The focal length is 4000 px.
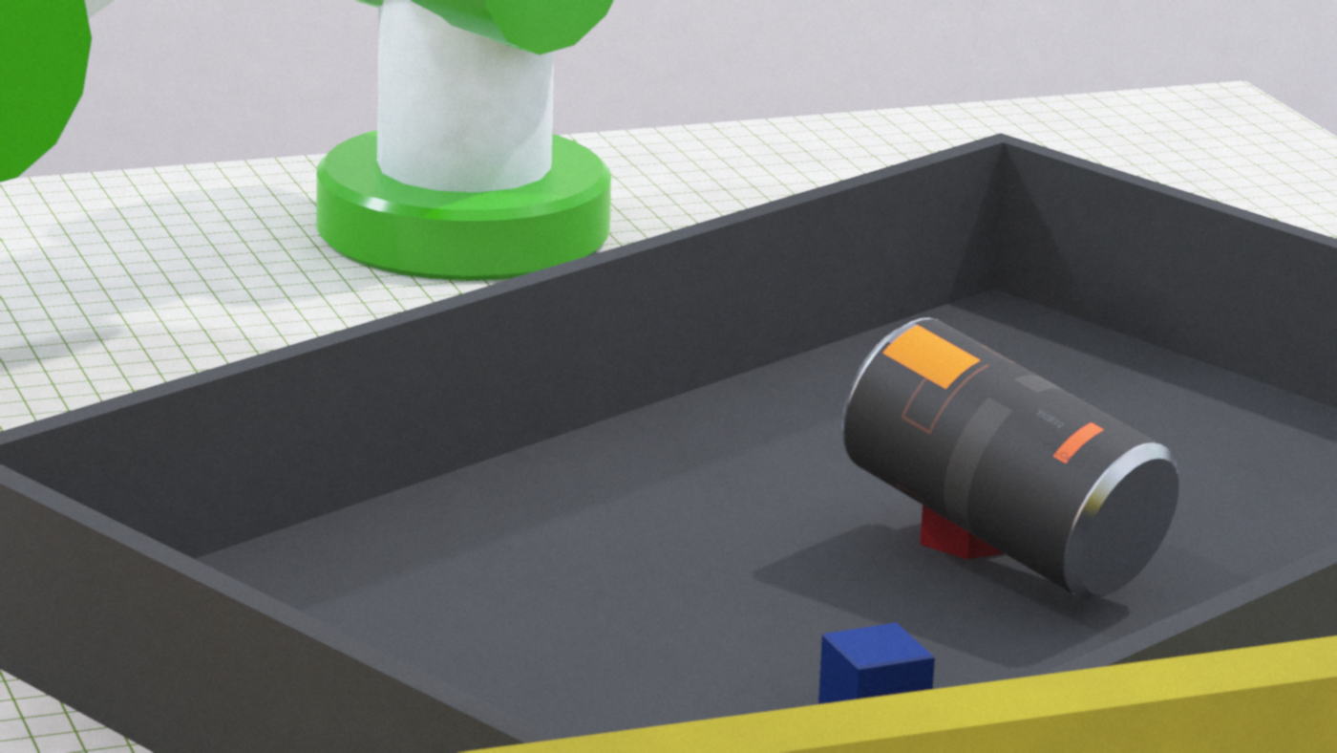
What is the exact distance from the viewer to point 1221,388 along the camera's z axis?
1.764 m

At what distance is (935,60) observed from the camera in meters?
4.467

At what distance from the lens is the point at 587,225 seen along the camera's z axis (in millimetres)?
1889

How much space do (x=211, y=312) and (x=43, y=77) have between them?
18.2 cm

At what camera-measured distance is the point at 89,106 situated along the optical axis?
428.7 centimetres

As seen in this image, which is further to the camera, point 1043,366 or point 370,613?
point 1043,366

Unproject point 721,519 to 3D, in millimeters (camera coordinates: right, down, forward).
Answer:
(21, 57, 1609)

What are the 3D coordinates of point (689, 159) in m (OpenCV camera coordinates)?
(0.011, -0.111, 2.048)

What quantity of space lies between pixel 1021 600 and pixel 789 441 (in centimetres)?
17.7

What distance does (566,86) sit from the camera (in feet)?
14.399

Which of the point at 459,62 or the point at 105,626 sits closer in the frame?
the point at 105,626

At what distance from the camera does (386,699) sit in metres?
1.302

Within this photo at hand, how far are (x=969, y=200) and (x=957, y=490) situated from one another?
34.2 cm

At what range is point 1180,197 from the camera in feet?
5.848

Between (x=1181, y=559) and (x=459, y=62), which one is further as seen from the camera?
(x=459, y=62)

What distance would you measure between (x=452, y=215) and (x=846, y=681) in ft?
1.621

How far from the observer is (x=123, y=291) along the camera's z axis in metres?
1.837
